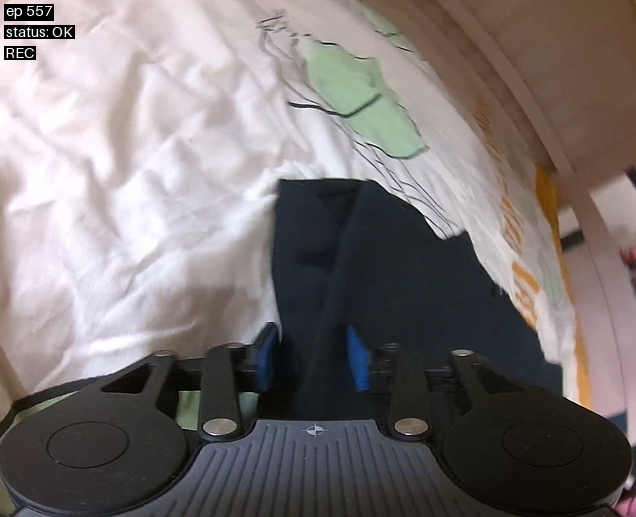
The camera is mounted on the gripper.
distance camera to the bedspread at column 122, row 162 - 137 millimetres.
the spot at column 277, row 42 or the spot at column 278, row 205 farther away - The spot at column 277, row 42.
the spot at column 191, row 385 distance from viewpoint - 89 millimetres.
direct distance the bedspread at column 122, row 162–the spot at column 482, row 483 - 181 millimetres.
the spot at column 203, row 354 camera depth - 123 millimetres.
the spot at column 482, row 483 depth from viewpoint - 41 millimetres.
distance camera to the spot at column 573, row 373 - 564 millimetres.
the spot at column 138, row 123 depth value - 152 millimetres.
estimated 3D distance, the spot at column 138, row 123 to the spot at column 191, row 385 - 146 millimetres.
